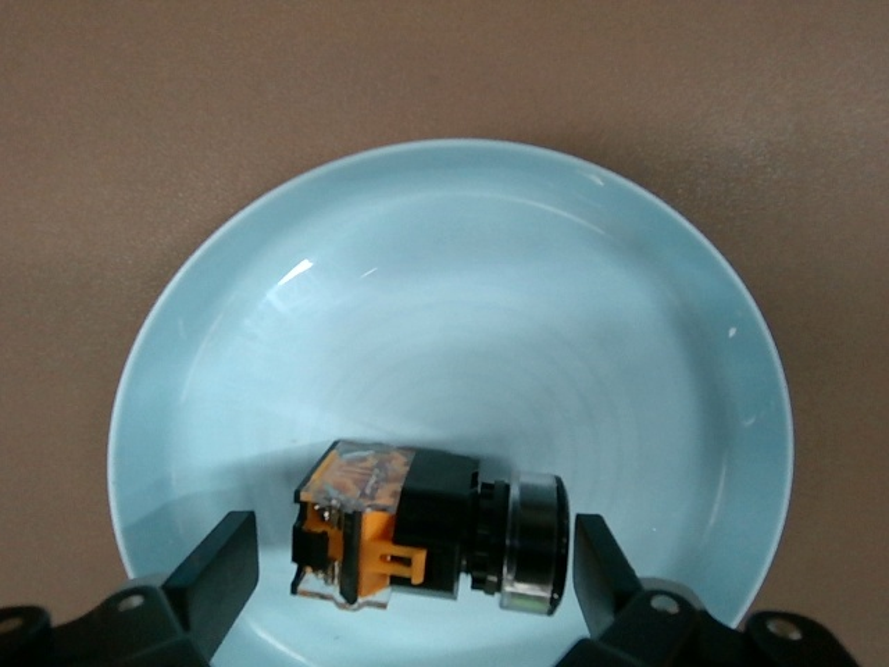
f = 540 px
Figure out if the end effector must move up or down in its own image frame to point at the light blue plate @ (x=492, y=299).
up

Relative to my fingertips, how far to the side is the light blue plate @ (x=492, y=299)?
0.022 metres right

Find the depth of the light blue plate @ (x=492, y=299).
roughly 0.147 metres

